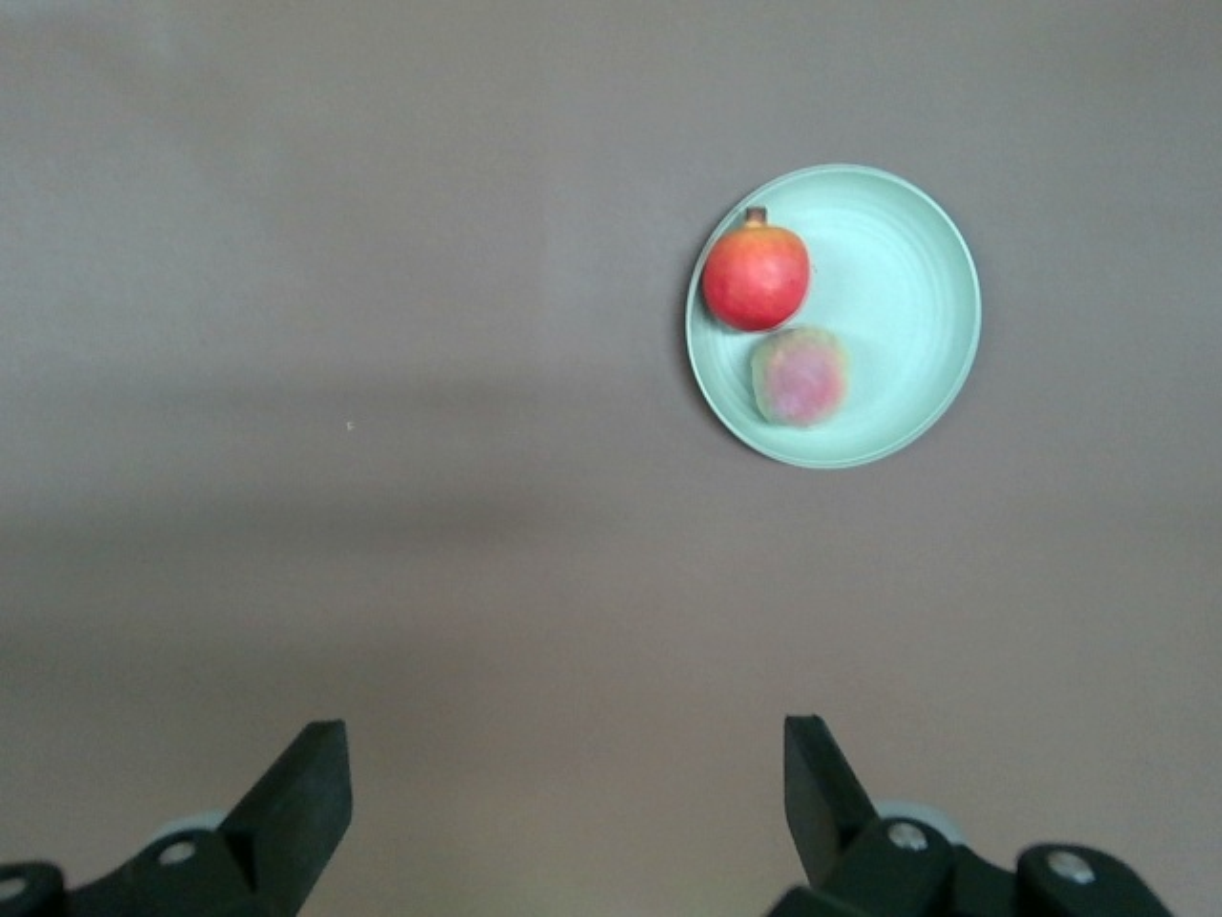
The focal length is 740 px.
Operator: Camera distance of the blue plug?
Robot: I don't see any blue plug in this image.
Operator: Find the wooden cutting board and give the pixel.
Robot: I don't see the wooden cutting board anywhere in the frame.
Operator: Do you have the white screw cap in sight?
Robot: No
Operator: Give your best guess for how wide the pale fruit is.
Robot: My estimate is 6.8 cm.
